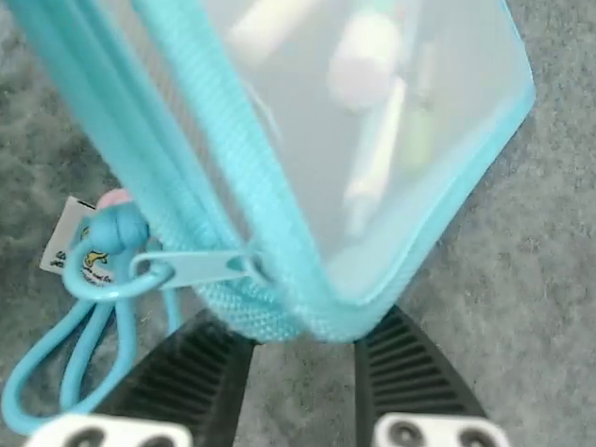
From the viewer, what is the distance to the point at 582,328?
0.22 meters

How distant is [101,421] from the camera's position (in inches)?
2.85

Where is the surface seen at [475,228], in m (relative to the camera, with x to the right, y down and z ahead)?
(0.088, 0.002, 0.211)

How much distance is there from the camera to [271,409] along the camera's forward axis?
175mm

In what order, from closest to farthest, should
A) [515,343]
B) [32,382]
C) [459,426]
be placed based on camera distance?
[459,426], [32,382], [515,343]

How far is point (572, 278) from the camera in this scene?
225 millimetres

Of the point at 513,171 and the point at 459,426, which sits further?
the point at 513,171

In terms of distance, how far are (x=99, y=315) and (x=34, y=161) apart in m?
0.06

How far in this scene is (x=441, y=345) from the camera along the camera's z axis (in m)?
0.20

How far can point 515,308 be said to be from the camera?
21.2 cm

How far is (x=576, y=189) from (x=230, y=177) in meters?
0.22

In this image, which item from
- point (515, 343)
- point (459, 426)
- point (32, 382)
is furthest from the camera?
point (515, 343)

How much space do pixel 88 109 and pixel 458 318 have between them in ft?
0.59

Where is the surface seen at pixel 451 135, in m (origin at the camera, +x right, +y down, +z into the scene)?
(0.063, -0.036, 0.174)

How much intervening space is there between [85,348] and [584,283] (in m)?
0.24

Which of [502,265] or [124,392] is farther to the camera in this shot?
[502,265]

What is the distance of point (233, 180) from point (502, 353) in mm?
181

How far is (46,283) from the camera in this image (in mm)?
157

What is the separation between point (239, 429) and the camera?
0.17 m

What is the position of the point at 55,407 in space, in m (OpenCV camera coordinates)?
(-0.087, 0.066, 0.154)

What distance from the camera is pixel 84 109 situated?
0.282 feet

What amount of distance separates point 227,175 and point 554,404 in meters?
0.22
